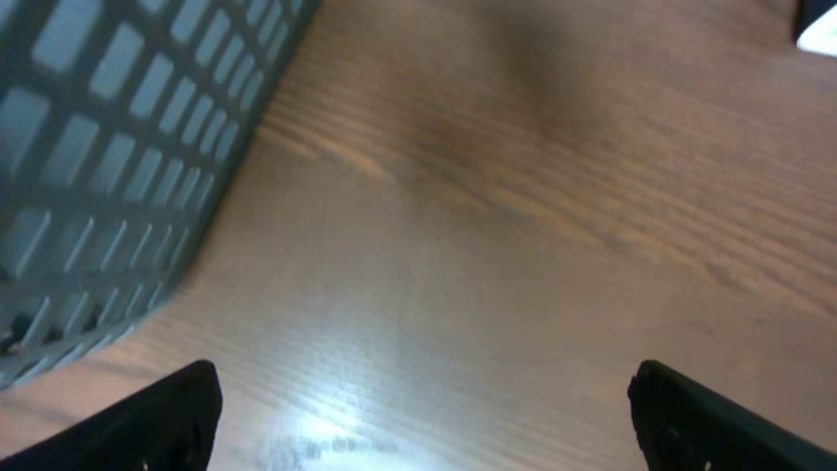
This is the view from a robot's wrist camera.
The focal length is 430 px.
In the end effector's own frame, reaching the grey basket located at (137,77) takes a move of 11.0 centimeters to the left, 5.6 centimeters up and 10.4 centimeters forward.
